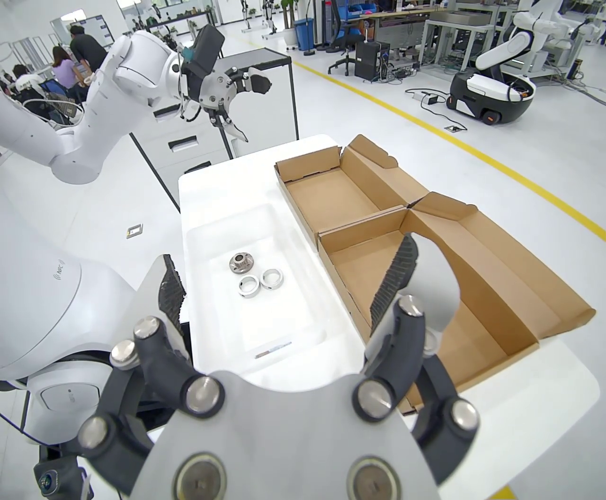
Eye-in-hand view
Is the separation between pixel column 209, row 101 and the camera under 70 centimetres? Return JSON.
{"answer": true}

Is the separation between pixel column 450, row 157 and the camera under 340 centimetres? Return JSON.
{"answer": true}

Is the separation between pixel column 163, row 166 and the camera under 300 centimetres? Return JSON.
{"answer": true}

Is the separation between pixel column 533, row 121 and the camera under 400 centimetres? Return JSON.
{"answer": true}

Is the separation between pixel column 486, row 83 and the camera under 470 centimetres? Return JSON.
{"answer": true}

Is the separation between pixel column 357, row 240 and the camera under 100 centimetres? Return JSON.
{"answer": true}

